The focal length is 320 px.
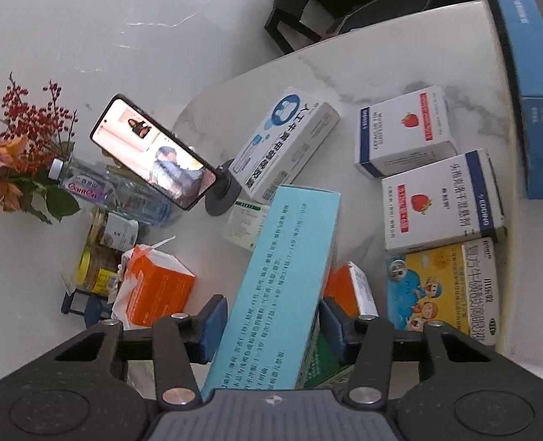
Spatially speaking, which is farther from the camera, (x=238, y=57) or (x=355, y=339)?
(x=238, y=57)

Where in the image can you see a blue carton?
(524, 42)

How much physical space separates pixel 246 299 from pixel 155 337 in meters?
0.063

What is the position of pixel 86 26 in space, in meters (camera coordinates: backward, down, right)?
(-0.534, -0.449, -0.423)

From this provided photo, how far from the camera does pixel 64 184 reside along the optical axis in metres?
0.425

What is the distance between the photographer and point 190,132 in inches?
24.38

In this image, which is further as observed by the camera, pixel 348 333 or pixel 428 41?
pixel 428 41

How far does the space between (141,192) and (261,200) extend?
0.915ft

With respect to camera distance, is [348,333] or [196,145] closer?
[348,333]

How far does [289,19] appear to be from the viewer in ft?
2.840

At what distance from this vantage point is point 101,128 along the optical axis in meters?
0.328

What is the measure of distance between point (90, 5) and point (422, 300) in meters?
0.840

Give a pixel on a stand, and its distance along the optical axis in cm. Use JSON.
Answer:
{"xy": [221, 196], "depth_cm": 44.0}

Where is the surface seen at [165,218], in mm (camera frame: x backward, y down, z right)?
(-552, -4, -192)

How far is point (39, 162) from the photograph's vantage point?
409 mm

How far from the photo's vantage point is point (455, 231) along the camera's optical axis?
176 mm

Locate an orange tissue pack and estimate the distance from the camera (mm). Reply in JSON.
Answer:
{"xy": [156, 292], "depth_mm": 385}

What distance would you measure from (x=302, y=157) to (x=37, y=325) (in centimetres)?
64.3

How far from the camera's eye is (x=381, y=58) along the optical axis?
12.31 inches

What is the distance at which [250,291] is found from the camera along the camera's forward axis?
14.3 cm
